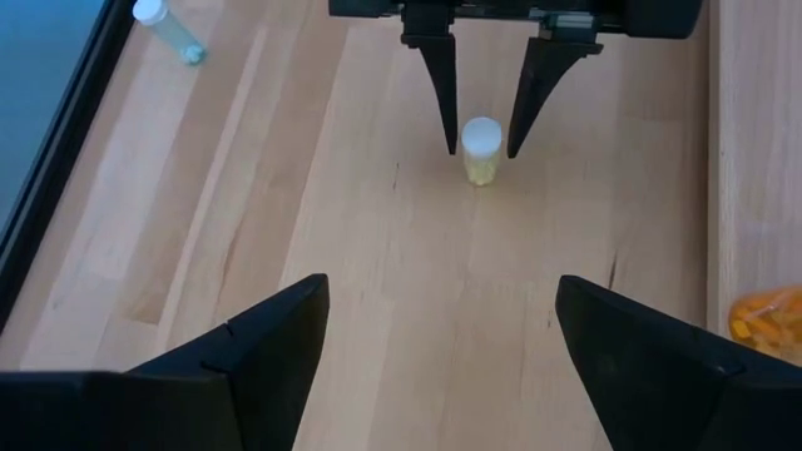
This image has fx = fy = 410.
**Question:** If a left-to-right scan line sweeps across the photo, does it pass the gripper before or after the yellow bottle located at (767,312)?
**Answer:** Before

**Question:** To drag a selection box from the center of the yellow bottle located at (767,312) to the center of the small bottle located at (483,129) in top-origin pixel coordinates, would the y displacement be positive or negative?
**Answer:** Negative

**Question:** Does nudging the small bottle located at (483,129) toward the right edge of the picture mean closing in on the yellow bottle located at (767,312) sideways?
**Answer:** Yes

**Question:** Suppose the image is rotated 180 degrees. Which of the yellow bottle located at (767,312) or the small bottle located at (483,129) would end up nearer the top edge?
**Answer:** The yellow bottle

